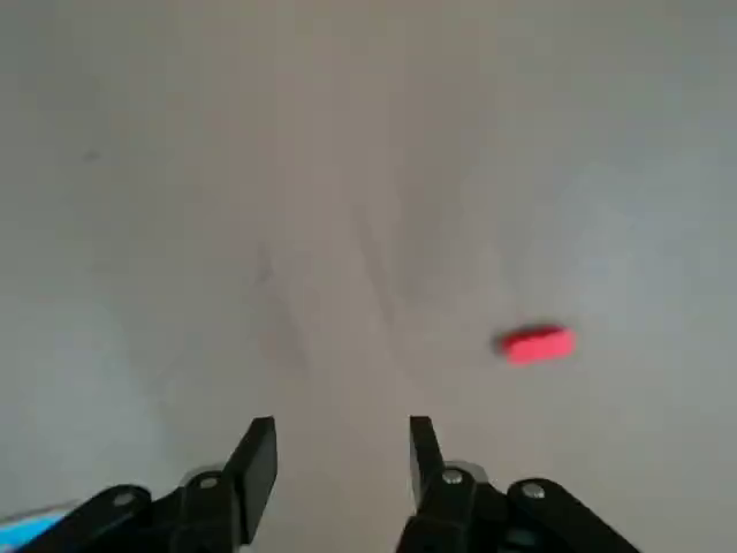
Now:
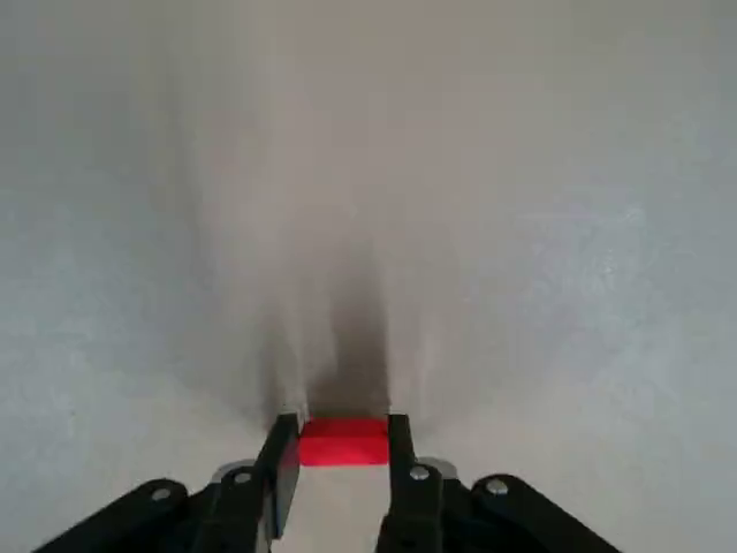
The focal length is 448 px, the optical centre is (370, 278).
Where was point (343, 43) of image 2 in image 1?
[491, 95]
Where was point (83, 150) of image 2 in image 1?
[324, 195]
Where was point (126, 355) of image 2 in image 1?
[363, 333]
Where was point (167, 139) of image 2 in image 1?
[381, 178]
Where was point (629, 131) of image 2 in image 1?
[686, 117]
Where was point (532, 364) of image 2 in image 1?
[647, 286]
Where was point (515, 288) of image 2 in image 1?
[626, 235]
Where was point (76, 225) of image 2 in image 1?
[323, 247]
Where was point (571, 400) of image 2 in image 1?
[679, 307]
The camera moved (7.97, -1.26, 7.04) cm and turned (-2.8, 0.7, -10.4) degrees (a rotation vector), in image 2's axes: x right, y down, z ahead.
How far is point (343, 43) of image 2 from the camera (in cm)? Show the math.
Match in image 1: (491, 95)
Lens distortion: small
Without the rotation = (491, 95) rotated by (2.8, -0.7, 10.4) degrees = (521, 95)
Disparity in x = 521 - 343 = 178 px
Pixels from centre = 521 - 370 = 151 px
Depth = (focal length · move right - pixels from centre · move ahead) / disparity = (448 · 7.97 - 151 · 7.04) / 178 = (3570.56 - 1063.04) / 178 = 2507.52 / 178 = 14.1 cm
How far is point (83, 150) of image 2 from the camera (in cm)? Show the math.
Match in image 1: (324, 195)
Lens distortion: small
Without the rotation = (324, 195) rotated by (2.8, -0.7, 10.4) degrees = (336, 165)
Disparity in x = 336 - 83 = 253 px
Pixels from centre = 336 - 370 = -34 px
Depth = (focal length · move right - pixels from centre · move ahead) / disparity = (448 · 7.97 - (-34) · 7.04) / 253 = (3570.56 - (-239.36)) / 253 = 3809.92 / 253 = 15.1 cm
